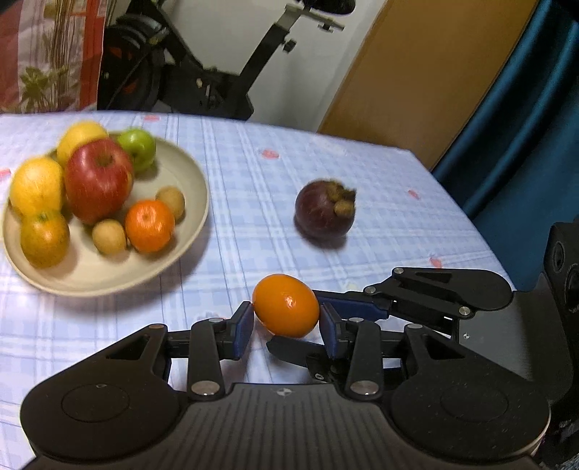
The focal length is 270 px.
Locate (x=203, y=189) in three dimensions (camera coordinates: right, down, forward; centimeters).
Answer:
(-7.0, -4.7, 22.4)

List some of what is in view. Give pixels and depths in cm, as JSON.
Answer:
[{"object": "small orange", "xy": [286, 306], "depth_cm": 14.2}, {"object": "mangosteen", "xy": [325, 210], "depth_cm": 23.6}, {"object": "exercise bike", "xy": [223, 76], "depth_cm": 82.4}, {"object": "plate", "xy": [170, 250], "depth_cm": 19.2}, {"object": "red apple", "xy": [98, 179], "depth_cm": 15.2}]

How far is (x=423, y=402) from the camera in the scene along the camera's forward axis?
0.048 m

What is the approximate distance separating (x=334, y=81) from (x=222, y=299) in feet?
3.682

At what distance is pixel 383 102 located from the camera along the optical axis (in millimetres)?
527

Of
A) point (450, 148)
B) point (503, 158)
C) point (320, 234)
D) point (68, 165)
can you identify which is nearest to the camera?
point (68, 165)

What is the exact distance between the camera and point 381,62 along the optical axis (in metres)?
0.459

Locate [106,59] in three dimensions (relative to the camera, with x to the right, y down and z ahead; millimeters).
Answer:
(-710, -740, 709)

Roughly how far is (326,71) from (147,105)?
2.526 ft

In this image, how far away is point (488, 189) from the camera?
1.633ft

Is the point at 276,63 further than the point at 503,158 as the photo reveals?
Yes

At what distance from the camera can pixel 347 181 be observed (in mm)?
368

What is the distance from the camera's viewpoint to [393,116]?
547 mm

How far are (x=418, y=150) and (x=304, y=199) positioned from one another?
51.2cm

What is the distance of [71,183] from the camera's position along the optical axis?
14.4 cm

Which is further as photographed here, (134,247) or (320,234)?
(320,234)

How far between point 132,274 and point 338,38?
3.827ft

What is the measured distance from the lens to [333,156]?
40.5 centimetres
